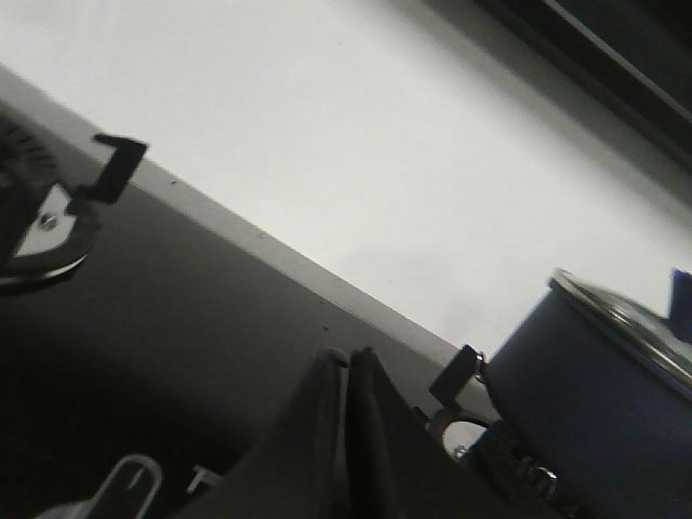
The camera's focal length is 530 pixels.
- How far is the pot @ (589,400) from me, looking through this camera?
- 0.295 metres, roughly.
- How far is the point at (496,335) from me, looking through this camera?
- 0.630 metres, roughly.
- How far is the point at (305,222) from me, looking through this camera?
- 0.577 metres, roughly.
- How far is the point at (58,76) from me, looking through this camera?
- 0.521 metres, roughly.
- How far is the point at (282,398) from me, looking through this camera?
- 0.333 metres, roughly.
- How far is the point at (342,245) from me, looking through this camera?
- 0.587 metres, roughly.
